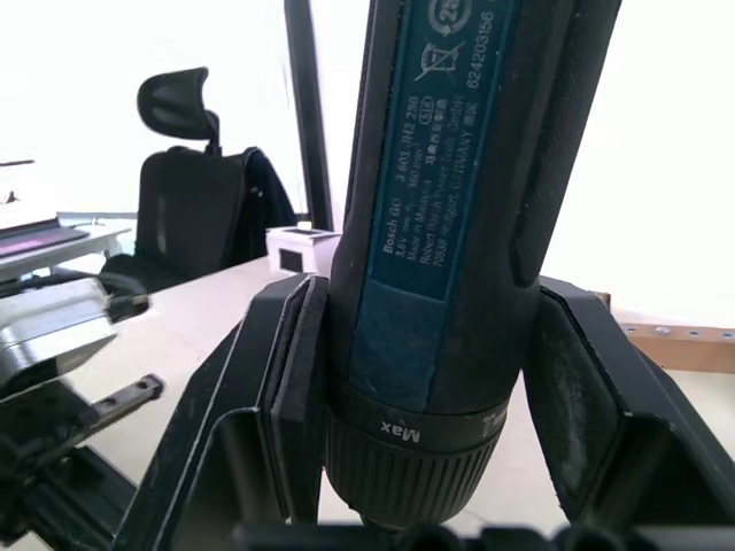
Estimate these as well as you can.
please estimate depth for point (x=574, y=404)
In cm, please.
=> 6.6 cm.
Tell me the distance from the viewpoint to point (x=660, y=327). In cm, please.
=> 43.4 cm.
depth from camera for point (x=380, y=129)
In cm, please.
=> 6.4 cm.
What is the distance between the camera and point (x=516, y=214) (cm)?
=> 6.3 cm.
Give the depth of point (x=387, y=355) relative to the camera. In cm, please.
=> 7.3 cm.
What is the depth value of point (x=403, y=157) (cm)?
=> 6.4 cm.
3 cm: is point (x=394, y=80) farther than that from the camera? (yes/no)
=> Yes.
